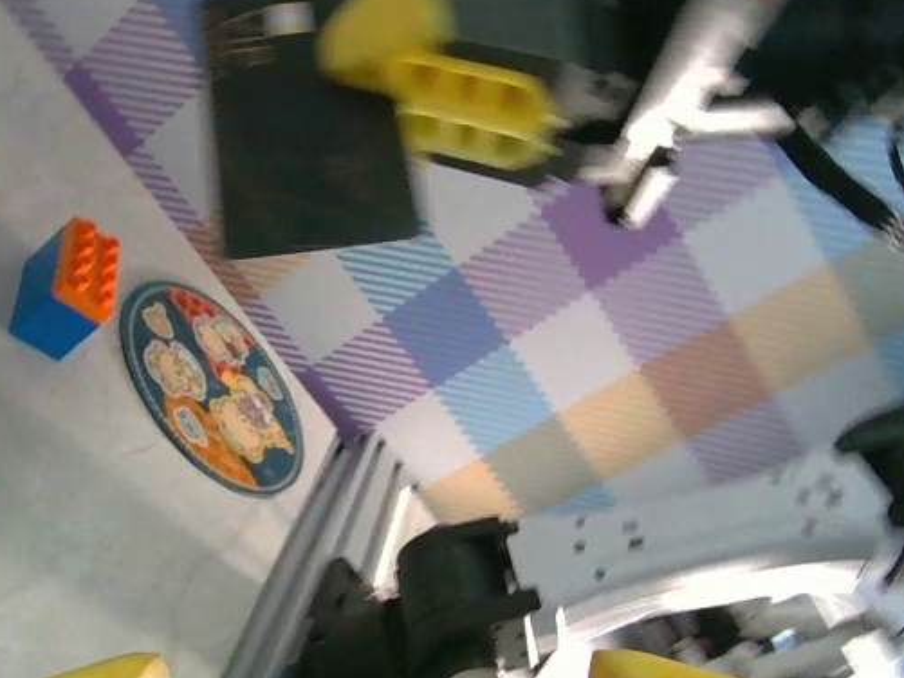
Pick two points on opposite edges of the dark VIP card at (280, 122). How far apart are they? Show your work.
True span: about 4.8 cm
Endpoints: (214, 129), (394, 112)
Apparent span = sqrt((394 - 214)^2 + (129 - 112)^2) = 181 px
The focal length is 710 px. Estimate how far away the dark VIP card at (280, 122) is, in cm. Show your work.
Distance from the camera = focal length * true span / apparent span = 710 * 4.8 / 181 = 18.8 cm
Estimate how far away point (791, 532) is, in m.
0.37
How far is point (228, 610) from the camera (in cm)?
41.9
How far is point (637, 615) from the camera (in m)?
0.37
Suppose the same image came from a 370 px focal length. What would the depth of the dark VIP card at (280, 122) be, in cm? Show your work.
Distance from the camera = focal length * true span / apparent span = 370 * 4.8 / 181 = 9.8 cm
